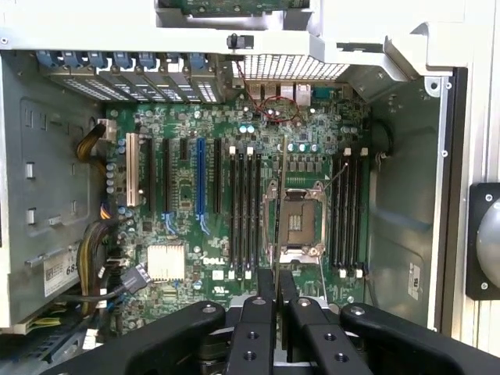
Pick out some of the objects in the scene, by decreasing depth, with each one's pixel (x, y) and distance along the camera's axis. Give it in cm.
black memory slot: [334, 223]; 38.2 cm
black memory slot: [250, 261]; 38.2 cm
black memory slot: [339, 201]; 37.9 cm
black memory slot: [233, 241]; 37.9 cm
black memory slot: [257, 224]; 37.8 cm
black memory slot: [346, 187]; 37.7 cm
black memory slot: [351, 187]; 37.7 cm
green motherboard: [192, 188]; 37.6 cm
black memory slot: [341, 179]; 37.6 cm
black memory slot: [217, 185]; 37.3 cm
black memory slot: [241, 182]; 37.3 cm
black memory slot: [148, 182]; 37.2 cm
black memory slot: [167, 175]; 37.2 cm
black memory slot: [358, 162]; 37.2 cm
blue expansion slot: [201, 145]; 36.9 cm
black memory slot: [183, 142]; 36.9 cm
black cable connector: [135, 279]; 30.6 cm

